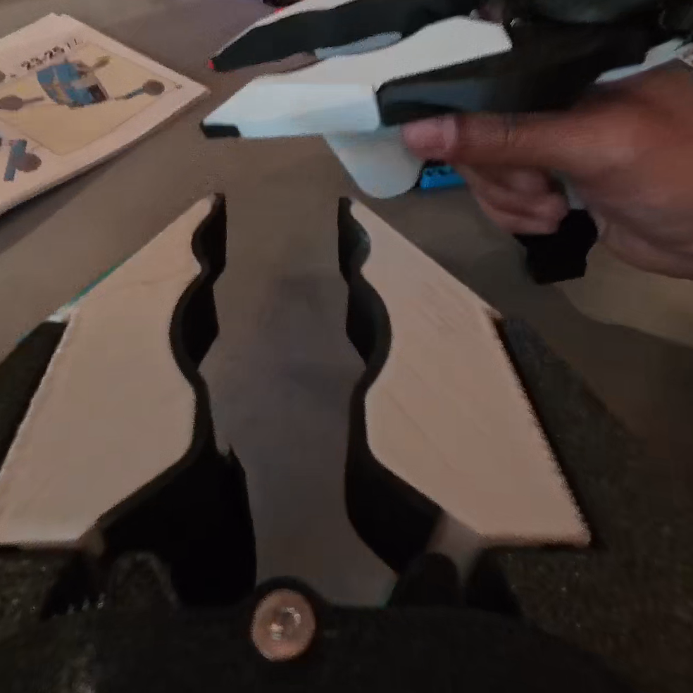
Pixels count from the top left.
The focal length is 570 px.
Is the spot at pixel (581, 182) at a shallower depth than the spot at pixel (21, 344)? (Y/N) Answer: N
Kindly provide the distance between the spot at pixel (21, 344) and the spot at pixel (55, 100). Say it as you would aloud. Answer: Eleven inches
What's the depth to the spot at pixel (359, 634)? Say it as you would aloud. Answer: Two inches
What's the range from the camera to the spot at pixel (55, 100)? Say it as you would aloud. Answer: Eleven inches
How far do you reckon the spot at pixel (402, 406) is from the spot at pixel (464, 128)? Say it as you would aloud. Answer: Five inches
